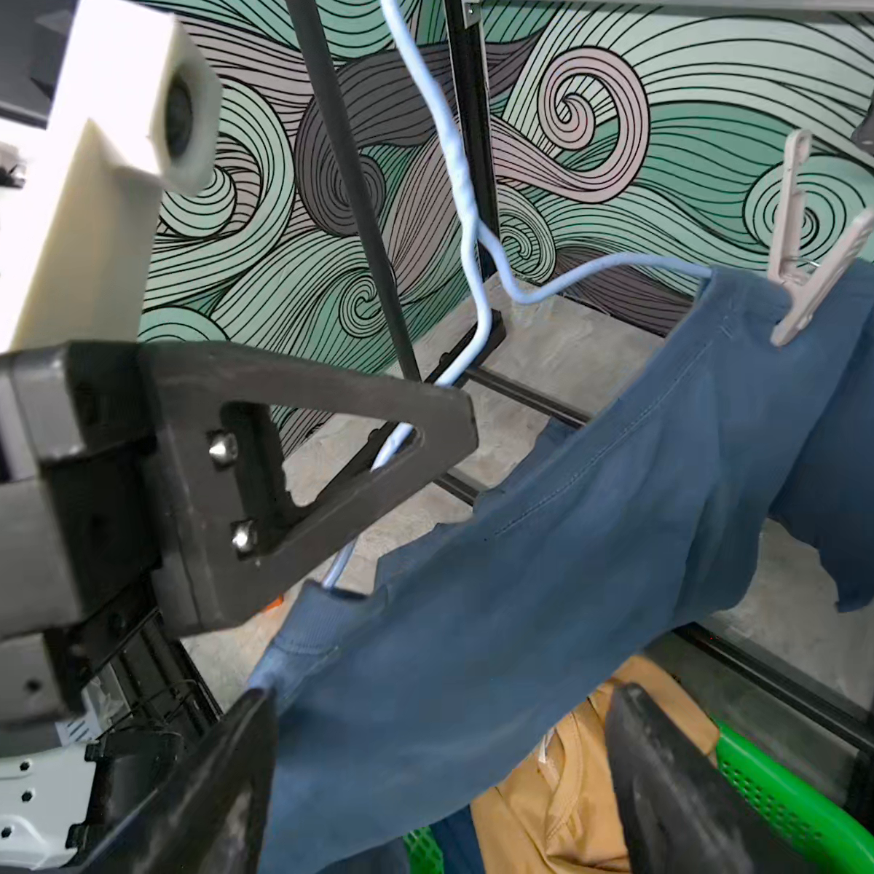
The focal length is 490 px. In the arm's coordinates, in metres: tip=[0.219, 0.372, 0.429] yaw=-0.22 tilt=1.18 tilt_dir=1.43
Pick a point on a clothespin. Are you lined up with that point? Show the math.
Clothespin: pixel (805, 286)
Going straight down, the gripper lands at: (520, 839)
Offset right in the picture ≈ 0.151 m
Offset up in the picture ≈ 0.159 m
Picture right, in the arm's axes = (cos(yaw), sin(yaw)) = (cos(-0.22), sin(-0.22)) = (0.976, -0.218)
Picture up, in the arm's axes = (-sin(yaw), cos(yaw)) = (0.218, 0.976)
Move = offset right * picture right + offset up * picture up = 0.151 * (0.976, -0.218) + 0.159 * (0.218, 0.976) = (0.182, 0.122) m
Goal = tip + move = (0.219, 0.372) + (0.182, 0.122) = (0.401, 0.494) m
Length of the move = sqrt(0.182^2 + 0.122^2) = 0.219 m
Lined up (within 0.02 m)? 0.219 >= 0.02, so no
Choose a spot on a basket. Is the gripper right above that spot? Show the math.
Basket: pixel (834, 842)
Going straight down, the gripper lands at: (520, 839)
Offset right in the picture ≈ 0.201 m
Offset up in the picture ≈ -0.002 m
Picture right, in the arm's axes = (cos(yaw), sin(yaw)) = (cos(-0.22), sin(-0.22)) = (0.976, -0.218)
Picture up, in the arm's axes = (-sin(yaw), cos(yaw)) = (0.218, 0.976)
Move = offset right * picture right + offset up * picture up = 0.201 * (0.976, -0.218) + (-0.002) * (0.218, 0.976) = (0.196, -0.046) m
Goal = tip + move = (0.219, 0.372) + (0.196, -0.046) = (0.415, 0.326) m
Length of the move = sqrt(0.196^2 + (-0.046)^2) = 0.201 m
Lined up (within 0.02 m)? 0.201 >= 0.02, so no
